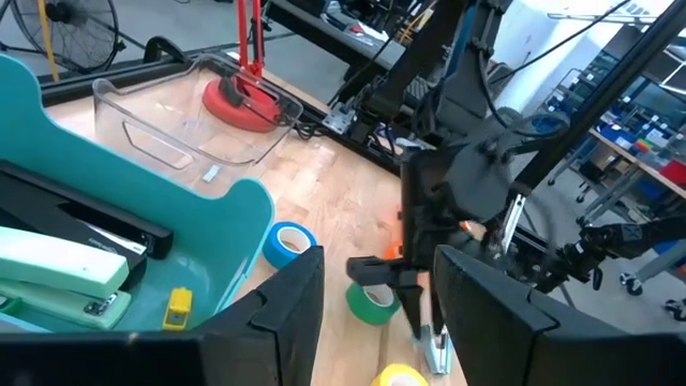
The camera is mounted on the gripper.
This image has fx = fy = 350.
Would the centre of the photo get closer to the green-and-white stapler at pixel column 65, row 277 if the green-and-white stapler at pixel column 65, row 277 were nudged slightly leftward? No.
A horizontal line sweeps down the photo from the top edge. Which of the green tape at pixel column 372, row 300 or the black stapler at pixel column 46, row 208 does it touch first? The black stapler.
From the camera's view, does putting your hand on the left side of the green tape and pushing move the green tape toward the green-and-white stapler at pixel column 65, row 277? No.
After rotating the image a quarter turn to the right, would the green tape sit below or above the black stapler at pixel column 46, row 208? Below.
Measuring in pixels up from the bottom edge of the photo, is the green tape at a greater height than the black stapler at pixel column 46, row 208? No.
